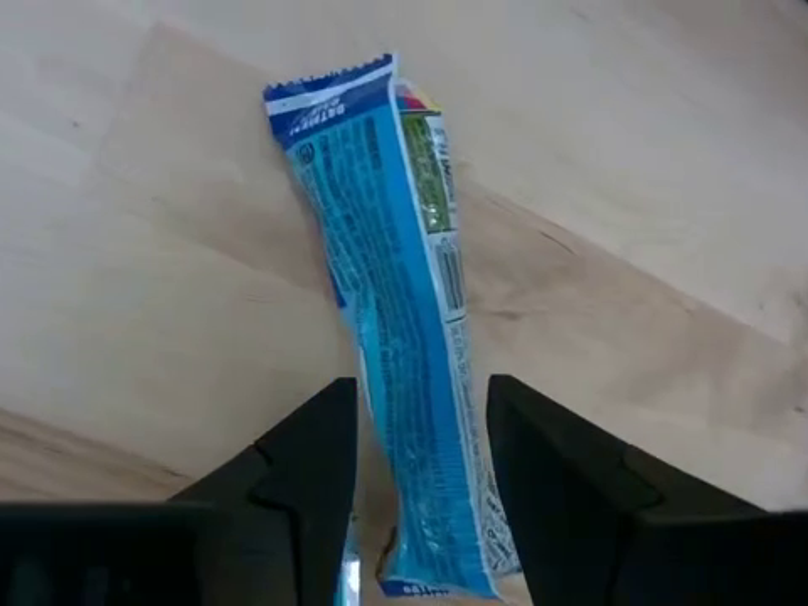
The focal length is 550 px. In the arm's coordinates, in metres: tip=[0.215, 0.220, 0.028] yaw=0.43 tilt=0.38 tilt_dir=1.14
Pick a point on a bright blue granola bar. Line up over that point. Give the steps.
Bright blue granola bar: at (399, 303)
Where the gripper would land: (399, 382)
Gap right in the image ≈ 0.000 m
Gap up in the image ≈ 0.017 m
Image right, in the arm's axes = (cos(yaw), sin(yaw)) = (cos(0.43), sin(0.43)) = (0.909, 0.417)
Image up, in the arm's axes = (-sin(yaw), cos(yaw)) = (-0.417, 0.909)
Move = gap right · image right + gap up · image up = 0.000 · (0.909, 0.417) + 0.017 · (-0.417, 0.909) = (-0.007, 0.015) m
Goal = tip + move = (0.215, 0.220) + (-0.007, 0.015) = (0.208, 0.235) m
Length of the move = √((-0.007)² + 0.015²) = 0.017 m
Already lined up (within 0.02 m)? 0.017 < 0.02, so yes
